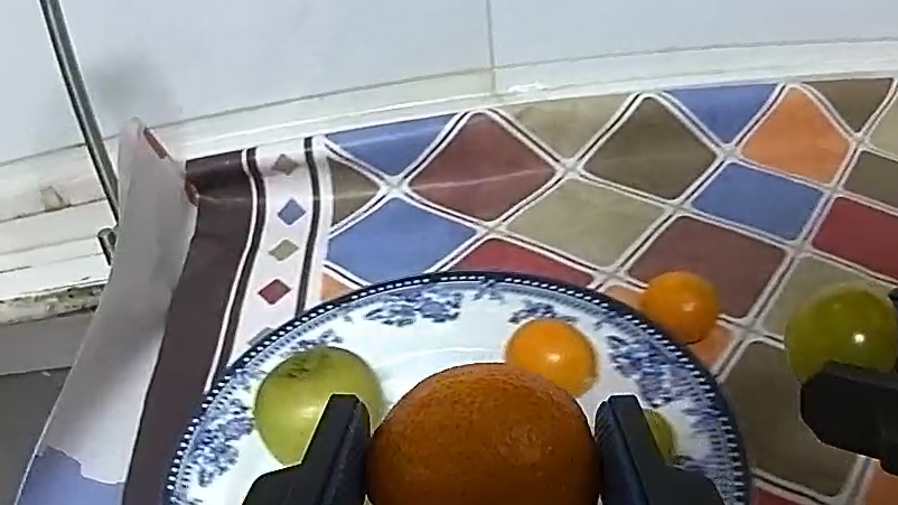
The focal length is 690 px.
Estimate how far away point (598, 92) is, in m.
0.43
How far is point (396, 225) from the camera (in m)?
0.40
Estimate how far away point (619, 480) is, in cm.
10.0
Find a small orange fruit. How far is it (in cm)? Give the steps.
Location: (679, 298)
Endpoints: (653, 279), (712, 325)
Apparent size = √((712 - 653)² + (325 - 279)²) = 75 px
True size ≈ 3.4 cm
Depth = focal length × true size / apparent size = 690 × 3.4 / 75 = 31.3 cm
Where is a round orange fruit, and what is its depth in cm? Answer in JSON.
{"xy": [479, 469], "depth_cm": 10.3}
